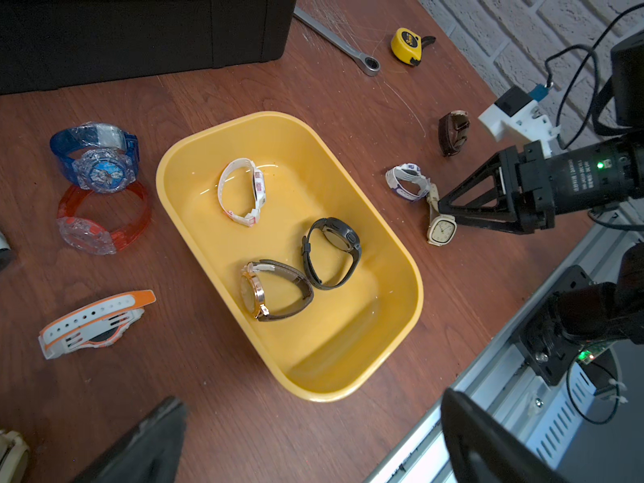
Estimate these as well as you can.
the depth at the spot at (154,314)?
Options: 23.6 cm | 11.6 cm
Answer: 23.6 cm
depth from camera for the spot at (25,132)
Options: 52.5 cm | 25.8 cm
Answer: 25.8 cm
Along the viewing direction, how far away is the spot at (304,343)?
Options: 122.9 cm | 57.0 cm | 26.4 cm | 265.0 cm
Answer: 26.4 cm
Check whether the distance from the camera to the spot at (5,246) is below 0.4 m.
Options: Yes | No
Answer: Yes
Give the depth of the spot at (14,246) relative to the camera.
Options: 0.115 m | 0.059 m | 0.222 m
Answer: 0.222 m
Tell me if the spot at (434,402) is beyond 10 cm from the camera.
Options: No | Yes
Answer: Yes
